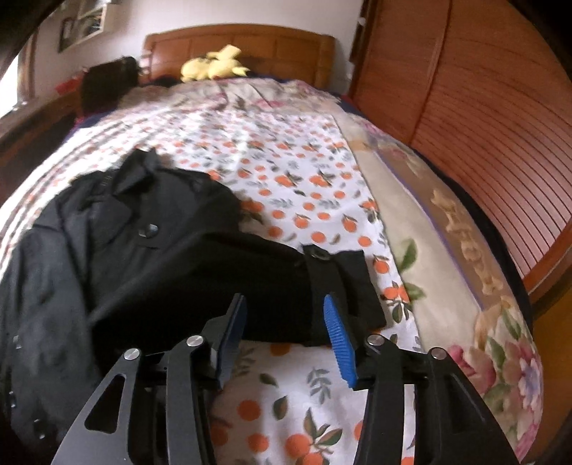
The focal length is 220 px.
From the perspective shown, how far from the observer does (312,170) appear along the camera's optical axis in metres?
0.436

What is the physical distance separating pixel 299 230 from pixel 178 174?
0.225 metres

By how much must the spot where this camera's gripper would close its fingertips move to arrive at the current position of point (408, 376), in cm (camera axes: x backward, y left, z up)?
(6.9, -4.3, -1.1)

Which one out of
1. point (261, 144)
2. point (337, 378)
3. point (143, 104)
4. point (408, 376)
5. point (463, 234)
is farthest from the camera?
point (143, 104)

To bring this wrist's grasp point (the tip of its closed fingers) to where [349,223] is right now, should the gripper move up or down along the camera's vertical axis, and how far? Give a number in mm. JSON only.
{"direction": "up", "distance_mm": 68}

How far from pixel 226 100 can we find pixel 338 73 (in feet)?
3.507

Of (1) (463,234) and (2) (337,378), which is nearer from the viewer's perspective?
(2) (337,378)

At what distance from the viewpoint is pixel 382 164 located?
0.441 metres

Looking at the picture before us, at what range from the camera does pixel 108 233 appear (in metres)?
0.244

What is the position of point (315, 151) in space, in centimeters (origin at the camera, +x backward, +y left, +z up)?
(-50.6, -6.9, 22.7)

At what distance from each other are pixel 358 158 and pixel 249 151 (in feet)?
0.816

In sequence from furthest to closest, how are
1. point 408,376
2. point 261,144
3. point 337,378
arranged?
1. point 261,144
2. point 337,378
3. point 408,376

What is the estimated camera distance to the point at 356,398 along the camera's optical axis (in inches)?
6.50

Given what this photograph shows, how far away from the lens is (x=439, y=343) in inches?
7.60

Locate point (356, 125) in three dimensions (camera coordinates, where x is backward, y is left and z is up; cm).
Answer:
(-59.6, -21.8, 37.3)

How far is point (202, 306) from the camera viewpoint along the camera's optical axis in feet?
0.532

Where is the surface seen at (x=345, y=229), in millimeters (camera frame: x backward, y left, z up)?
(-320, -87, 21)

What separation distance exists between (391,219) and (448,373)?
313 millimetres

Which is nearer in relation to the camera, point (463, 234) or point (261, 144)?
point (463, 234)

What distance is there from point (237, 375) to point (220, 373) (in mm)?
139

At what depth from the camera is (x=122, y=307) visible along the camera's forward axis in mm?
131

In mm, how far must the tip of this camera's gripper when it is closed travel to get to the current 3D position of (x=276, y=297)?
62

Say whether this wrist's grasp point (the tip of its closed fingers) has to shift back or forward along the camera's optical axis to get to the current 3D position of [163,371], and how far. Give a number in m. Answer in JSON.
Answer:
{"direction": "back", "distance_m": 0.069}

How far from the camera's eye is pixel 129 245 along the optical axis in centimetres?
24.2

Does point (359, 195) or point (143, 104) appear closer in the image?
point (359, 195)

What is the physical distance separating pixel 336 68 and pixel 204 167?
1.610 m

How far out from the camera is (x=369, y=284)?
0.815ft
